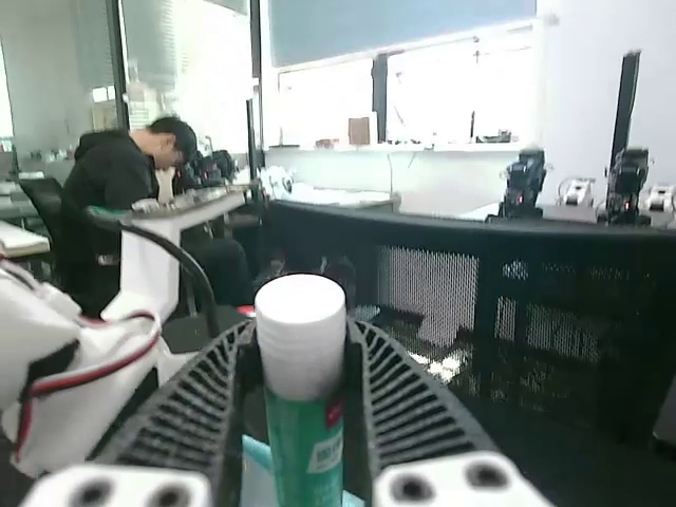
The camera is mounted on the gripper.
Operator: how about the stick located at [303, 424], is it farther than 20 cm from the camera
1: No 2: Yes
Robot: 1
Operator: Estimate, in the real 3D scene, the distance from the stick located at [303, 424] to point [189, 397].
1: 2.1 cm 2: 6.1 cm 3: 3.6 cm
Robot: 3
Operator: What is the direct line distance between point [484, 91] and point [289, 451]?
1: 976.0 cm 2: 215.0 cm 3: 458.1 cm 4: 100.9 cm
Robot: 2
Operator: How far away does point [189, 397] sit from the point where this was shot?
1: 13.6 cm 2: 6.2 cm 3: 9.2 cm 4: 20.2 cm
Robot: 3
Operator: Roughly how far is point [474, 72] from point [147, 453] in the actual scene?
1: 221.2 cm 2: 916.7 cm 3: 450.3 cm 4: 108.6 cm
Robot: 1
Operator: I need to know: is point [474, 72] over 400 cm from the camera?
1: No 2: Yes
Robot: 1
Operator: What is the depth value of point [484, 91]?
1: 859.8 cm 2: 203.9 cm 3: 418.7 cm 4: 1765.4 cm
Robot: 2
